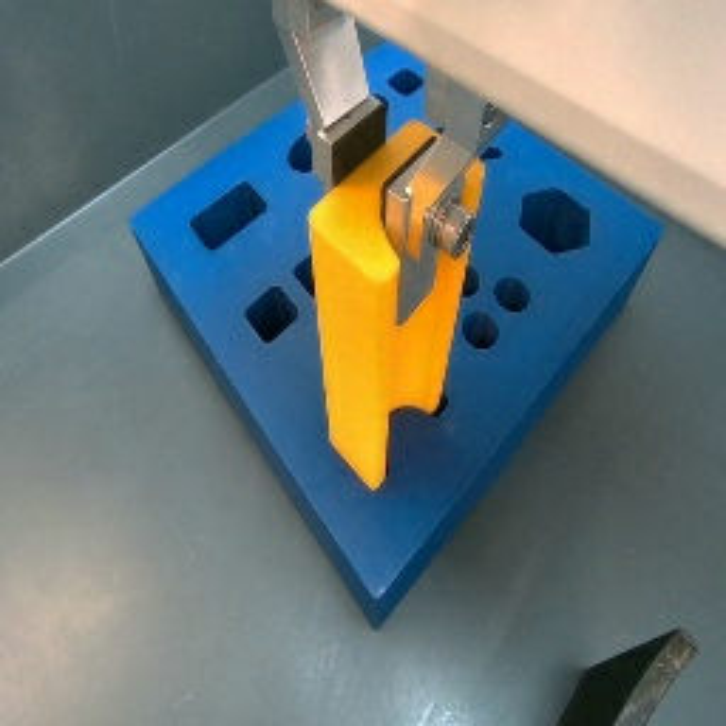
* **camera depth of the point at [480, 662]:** 20.8 cm
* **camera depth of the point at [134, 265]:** 32.7 cm
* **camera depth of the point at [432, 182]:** 11.0 cm
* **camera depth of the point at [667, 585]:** 21.9 cm
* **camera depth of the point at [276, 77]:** 42.6 cm
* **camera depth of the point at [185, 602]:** 22.3 cm
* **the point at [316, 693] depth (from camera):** 20.4 cm
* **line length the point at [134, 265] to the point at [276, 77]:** 20.2 cm
